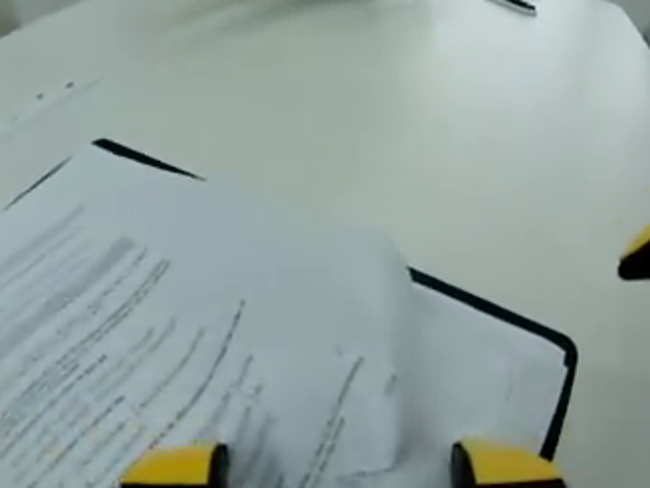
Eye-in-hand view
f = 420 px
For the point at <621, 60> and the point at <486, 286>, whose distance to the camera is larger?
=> The point at <621, 60>
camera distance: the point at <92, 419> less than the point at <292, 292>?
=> Yes
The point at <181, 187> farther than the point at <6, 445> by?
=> Approximately 0.104 metres
